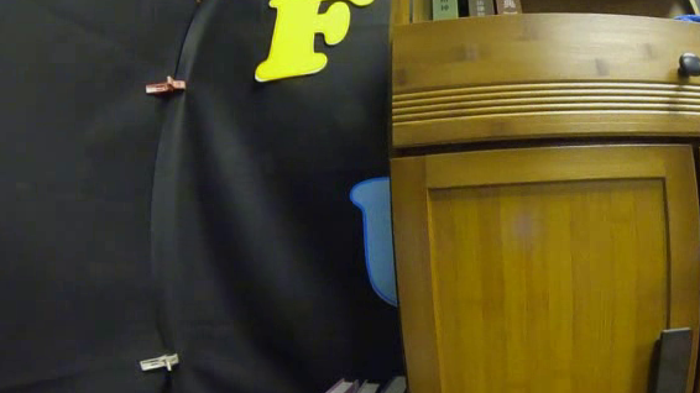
The actual distance between the shoe cabinet at [620, 95] and the surface at [252, 325] is close to 86.9cm.
The camera is separated from the surface at [437, 216] by 33.7cm.
Of the shoe cabinet at [620, 95] and the surface at [252, 325], the one in front from the camera's view is the shoe cabinet at [620, 95].
The surface at [411, 331] has a depth from the camera of 33.2cm.
Between the surface at [267, 163] and the surface at [411, 331], the distance is 65.9cm.
In this photo, of the surface at [267, 163] and the surface at [554, 101], the more distant one is the surface at [267, 163].
The depth of the surface at [290, 3] is 97.6cm.
